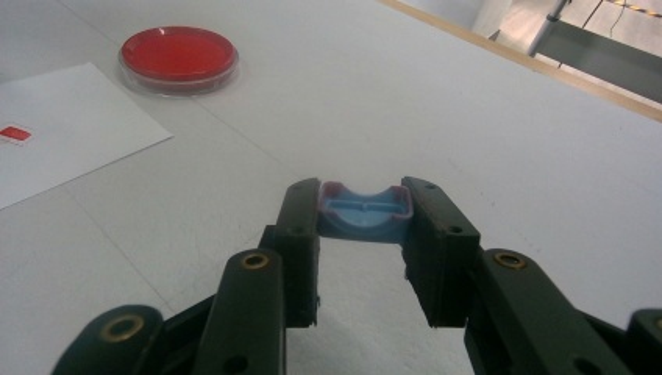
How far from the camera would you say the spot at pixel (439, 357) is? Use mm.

The depth is 138 mm.

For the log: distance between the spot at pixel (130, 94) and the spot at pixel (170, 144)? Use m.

About 0.059 m.

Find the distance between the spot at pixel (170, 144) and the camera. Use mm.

Roughly 197 mm from the viewpoint.

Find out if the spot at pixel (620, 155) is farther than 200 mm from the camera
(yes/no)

yes

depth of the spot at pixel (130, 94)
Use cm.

The camera is 22.2 cm from the spot at pixel (130, 94).

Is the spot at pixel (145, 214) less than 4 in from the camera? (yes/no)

no

